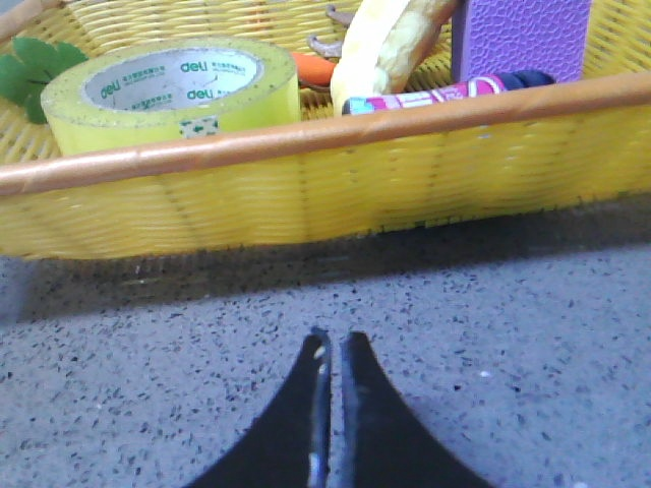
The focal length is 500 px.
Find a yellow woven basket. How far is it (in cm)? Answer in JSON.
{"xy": [306, 194], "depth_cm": 16.8}
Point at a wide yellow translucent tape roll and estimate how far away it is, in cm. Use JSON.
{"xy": [174, 94], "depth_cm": 27.0}
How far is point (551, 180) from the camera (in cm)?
18.3
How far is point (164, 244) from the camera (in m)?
0.188
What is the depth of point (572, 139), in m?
0.161
